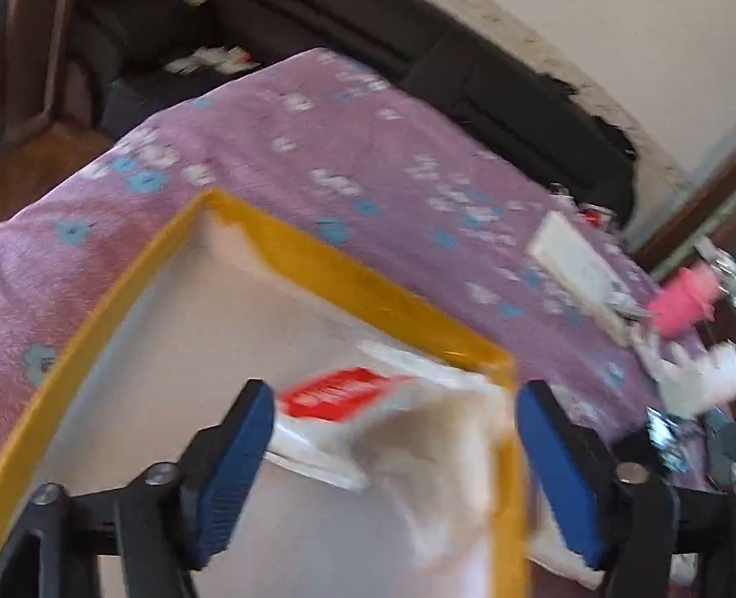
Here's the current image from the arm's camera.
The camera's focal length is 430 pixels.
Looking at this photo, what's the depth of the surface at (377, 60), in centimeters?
Roughly 128.7 cm.
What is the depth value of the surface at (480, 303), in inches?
Roughly 14.7 in.
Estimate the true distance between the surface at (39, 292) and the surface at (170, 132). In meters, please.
Roughly 0.179 m.
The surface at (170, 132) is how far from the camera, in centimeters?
Roughly 29.7 cm.
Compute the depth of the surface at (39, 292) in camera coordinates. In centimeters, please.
Roughly 17.1 cm.
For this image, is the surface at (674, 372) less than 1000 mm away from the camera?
Yes.
